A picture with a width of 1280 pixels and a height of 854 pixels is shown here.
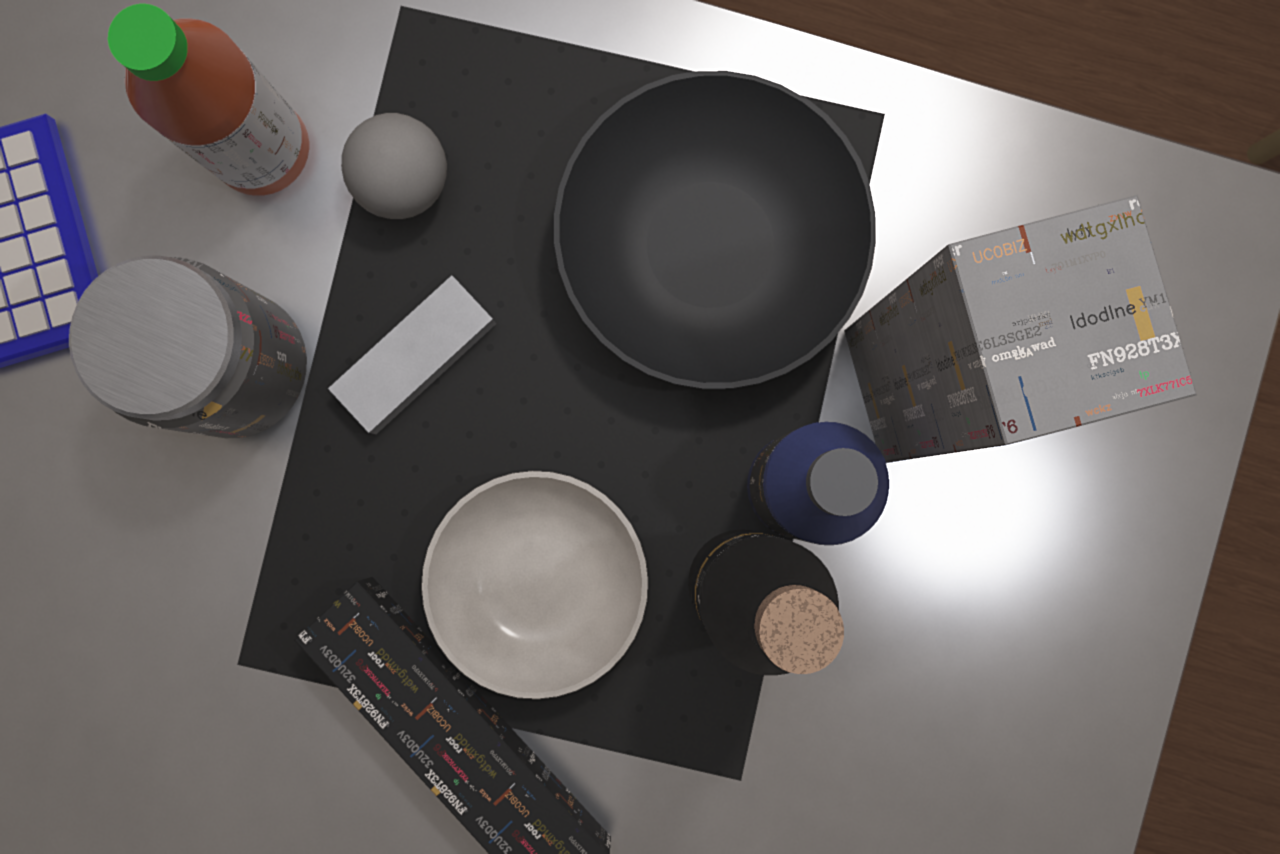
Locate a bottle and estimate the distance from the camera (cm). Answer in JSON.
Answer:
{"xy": [820, 484], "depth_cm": 49.3}

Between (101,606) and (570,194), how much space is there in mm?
349

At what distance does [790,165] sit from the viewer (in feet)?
2.052

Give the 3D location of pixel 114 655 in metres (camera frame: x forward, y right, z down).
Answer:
(0.622, -0.294, 0.128)

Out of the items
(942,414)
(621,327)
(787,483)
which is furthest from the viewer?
(621,327)

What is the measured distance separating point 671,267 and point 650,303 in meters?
0.024

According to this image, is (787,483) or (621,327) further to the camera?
(621,327)

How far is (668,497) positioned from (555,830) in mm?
187

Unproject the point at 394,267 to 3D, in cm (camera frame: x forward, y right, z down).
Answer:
(63.6, -14.0, -9.1)

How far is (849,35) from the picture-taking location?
147.4 centimetres

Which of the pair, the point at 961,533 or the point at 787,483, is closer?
the point at 787,483

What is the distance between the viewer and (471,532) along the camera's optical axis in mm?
612

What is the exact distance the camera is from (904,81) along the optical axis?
644 mm

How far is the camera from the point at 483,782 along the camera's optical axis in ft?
1.908

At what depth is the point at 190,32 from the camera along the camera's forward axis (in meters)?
0.513

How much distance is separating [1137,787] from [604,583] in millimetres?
317

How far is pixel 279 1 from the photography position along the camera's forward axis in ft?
2.121

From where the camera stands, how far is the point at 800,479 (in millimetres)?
513
